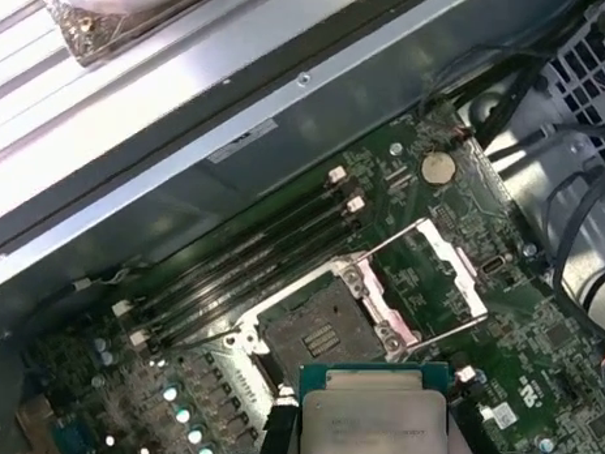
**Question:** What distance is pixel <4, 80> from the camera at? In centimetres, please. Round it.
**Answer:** 37 cm

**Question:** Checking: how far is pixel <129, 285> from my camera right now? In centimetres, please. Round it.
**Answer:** 32 cm

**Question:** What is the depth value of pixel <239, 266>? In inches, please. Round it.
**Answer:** 12 in

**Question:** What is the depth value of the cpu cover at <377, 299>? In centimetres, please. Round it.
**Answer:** 30 cm

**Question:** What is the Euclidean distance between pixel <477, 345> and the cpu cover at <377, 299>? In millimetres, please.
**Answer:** 66 mm

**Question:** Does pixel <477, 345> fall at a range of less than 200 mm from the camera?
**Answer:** No

